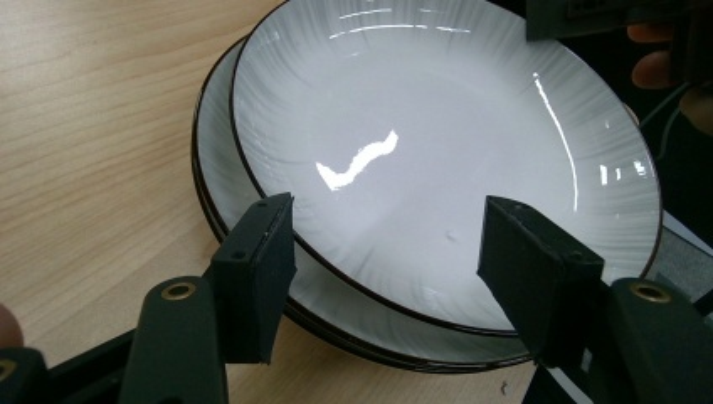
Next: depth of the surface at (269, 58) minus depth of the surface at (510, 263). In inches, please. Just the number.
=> 3
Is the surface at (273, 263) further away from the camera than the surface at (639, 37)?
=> no
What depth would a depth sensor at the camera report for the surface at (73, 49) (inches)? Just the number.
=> 7
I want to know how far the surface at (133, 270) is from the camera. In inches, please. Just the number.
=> 5
